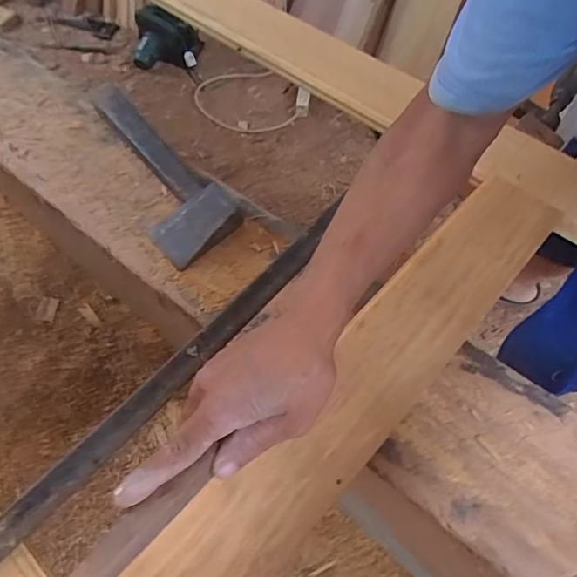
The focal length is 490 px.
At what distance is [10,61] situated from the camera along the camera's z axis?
2.572 ft

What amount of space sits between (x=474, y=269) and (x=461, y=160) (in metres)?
0.194

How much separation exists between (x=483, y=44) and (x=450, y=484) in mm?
382

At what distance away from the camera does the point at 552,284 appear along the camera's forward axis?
1.043 meters

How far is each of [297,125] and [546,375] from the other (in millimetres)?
1241

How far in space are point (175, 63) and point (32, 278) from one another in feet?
3.884

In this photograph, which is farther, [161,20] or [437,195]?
[161,20]

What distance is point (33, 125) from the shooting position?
0.720 m

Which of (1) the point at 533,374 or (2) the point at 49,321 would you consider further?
(2) the point at 49,321

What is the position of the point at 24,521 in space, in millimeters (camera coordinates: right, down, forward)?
(-224, 198, 414)

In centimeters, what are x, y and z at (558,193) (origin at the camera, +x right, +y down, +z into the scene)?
(33.8, -11.9, 61.1)

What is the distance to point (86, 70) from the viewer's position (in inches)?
70.03

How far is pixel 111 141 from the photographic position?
28.11 inches

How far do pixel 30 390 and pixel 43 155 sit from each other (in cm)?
43.2

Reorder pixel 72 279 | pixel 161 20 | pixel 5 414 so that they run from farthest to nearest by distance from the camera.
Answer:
pixel 161 20 → pixel 72 279 → pixel 5 414

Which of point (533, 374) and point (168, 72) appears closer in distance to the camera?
point (533, 374)

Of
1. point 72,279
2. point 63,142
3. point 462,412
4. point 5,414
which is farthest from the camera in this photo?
point 72,279

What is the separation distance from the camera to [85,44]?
1818mm

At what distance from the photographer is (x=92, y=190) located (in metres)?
0.666

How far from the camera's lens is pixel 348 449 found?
45.6cm

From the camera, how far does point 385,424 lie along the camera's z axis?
469 mm

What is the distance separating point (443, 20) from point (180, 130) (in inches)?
34.55

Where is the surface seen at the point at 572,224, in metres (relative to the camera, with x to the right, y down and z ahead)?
(0.349, -0.079, 0.600)
